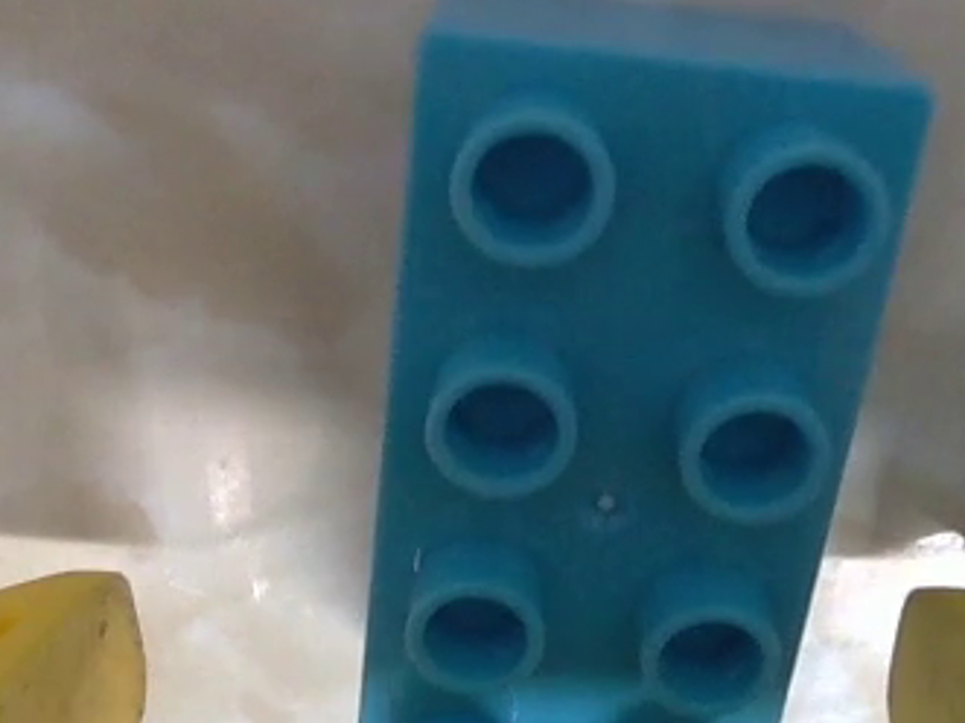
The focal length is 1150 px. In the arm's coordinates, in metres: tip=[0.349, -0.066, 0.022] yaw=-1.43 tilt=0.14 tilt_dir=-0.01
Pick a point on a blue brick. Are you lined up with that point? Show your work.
Blue brick: at (634, 473)
Where the gripper would land: (521, 638)
Offset right in the picture ≈ 0.007 m
Offset up in the picture ≈ 0.021 m
Picture right, in the arm's axes = (cos(yaw), sin(yaw)) = (cos(-1.43), sin(-1.43)) = (0.140, -0.990)
Picture up, in the arm's axes = (-sin(yaw), cos(yaw)) = (0.990, 0.140)
Move = offset right × picture right + offset up × picture up = 0.007 × (0.140, -0.990) + 0.021 × (0.990, 0.140) = (0.022, -0.004) m
Target = tip + move = (0.349, -0.066) + (0.022, -0.004) = (0.371, -0.070) m
Length of the move = √(0.022² + (-0.004)²) = 0.022 m
Lined up (within 0.02 m)? 0.022 ≥ 0.02, so no
